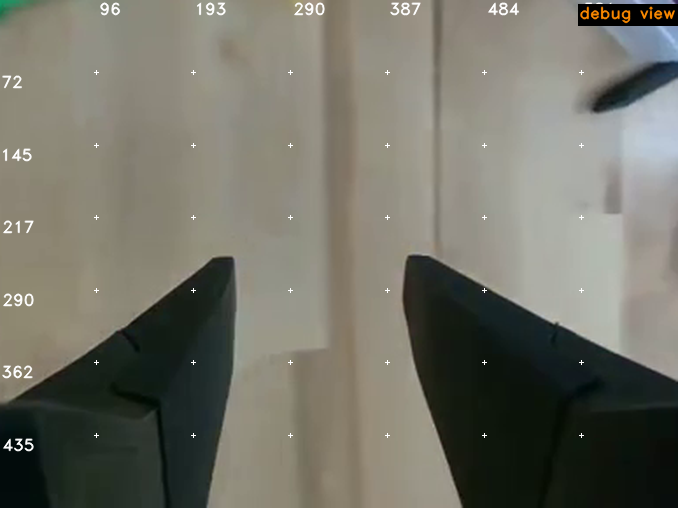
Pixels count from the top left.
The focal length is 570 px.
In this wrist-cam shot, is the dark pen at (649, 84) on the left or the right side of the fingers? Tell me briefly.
Easy: right.
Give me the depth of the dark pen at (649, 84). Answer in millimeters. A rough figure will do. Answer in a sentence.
It's roughly 237 millimetres from the lens.
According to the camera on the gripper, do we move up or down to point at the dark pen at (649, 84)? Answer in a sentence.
Camera frame says up.
